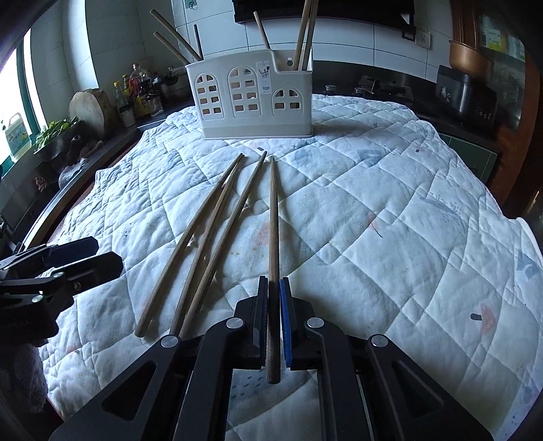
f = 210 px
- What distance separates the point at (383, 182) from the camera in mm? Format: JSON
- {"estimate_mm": 211}
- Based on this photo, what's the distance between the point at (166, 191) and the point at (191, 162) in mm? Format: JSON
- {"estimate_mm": 71}
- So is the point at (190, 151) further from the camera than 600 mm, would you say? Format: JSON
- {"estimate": false}
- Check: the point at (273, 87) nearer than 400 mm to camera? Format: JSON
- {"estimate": true}
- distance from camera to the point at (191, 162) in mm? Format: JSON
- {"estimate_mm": 284}
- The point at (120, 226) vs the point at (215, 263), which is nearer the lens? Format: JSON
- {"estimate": "point at (215, 263)"}
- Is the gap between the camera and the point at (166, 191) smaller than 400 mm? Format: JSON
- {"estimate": true}
